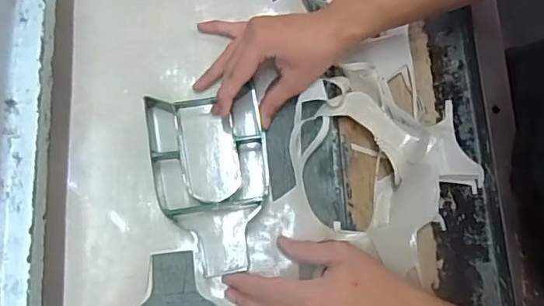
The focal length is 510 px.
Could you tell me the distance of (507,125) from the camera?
0.501 m

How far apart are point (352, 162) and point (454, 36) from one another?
0.596 ft

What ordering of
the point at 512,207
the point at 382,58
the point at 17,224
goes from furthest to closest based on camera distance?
the point at 382,58 > the point at 512,207 > the point at 17,224

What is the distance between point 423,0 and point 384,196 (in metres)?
0.190

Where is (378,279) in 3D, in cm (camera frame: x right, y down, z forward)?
(9.2, 11.0, 44.4)

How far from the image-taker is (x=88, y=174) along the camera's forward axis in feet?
1.706

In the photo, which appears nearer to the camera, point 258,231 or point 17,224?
point 17,224

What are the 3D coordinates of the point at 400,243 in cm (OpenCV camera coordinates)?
(12.5, 8.8, 49.8)

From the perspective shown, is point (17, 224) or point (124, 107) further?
point (124, 107)

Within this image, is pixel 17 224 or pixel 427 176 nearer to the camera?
pixel 17 224

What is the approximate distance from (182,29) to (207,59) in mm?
44

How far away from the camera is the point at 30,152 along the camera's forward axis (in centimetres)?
42.6

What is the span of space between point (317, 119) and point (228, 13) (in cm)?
15.5

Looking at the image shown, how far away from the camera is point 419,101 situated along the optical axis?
1.779ft

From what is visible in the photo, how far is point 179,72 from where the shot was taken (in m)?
0.544

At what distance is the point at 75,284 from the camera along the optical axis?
1.597ft

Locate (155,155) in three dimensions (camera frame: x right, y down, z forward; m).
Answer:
(-0.113, 0.003, 0.495)

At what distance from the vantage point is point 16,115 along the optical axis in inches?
16.98

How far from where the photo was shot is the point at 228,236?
0.507 metres

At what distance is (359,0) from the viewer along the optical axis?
1.597 ft

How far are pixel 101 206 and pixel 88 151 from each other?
0.199ft

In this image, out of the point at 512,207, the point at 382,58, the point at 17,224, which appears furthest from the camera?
the point at 382,58

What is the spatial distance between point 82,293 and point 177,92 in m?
0.220
